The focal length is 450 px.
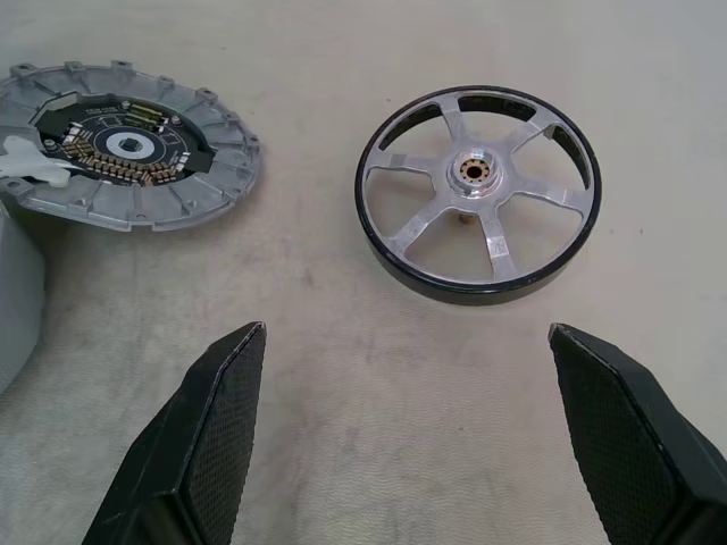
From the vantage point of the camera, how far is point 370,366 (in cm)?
15.0

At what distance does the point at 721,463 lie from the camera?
0.06m

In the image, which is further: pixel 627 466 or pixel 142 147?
pixel 142 147

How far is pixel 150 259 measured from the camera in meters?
0.16

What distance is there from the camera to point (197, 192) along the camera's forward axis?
15.8 centimetres

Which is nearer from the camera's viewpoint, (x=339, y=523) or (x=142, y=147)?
(x=339, y=523)

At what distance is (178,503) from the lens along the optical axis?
6.1 cm

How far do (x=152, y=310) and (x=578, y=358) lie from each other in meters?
0.13

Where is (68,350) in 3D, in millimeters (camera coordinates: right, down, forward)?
(-93, 25, 141)

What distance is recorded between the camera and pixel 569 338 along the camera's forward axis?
9.5 centimetres

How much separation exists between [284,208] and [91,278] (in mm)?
74

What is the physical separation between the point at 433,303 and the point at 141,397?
0.10 m

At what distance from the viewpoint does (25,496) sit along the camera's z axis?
0.12 m

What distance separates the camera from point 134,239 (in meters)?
0.16

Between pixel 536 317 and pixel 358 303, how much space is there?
65 mm

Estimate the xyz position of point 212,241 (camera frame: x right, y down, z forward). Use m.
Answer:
(-0.055, -0.011, 0.167)

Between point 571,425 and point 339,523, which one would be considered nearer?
point 571,425

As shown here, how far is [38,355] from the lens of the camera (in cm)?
13.9

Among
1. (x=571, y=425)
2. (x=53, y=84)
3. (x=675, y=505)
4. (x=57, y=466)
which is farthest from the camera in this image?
(x=53, y=84)

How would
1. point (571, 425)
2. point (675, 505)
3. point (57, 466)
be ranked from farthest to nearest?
point (57, 466), point (571, 425), point (675, 505)

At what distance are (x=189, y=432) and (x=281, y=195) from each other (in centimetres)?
12.6

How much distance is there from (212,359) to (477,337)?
0.335 feet

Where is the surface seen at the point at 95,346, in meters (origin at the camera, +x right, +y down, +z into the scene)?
(-0.085, 0.024, 0.143)
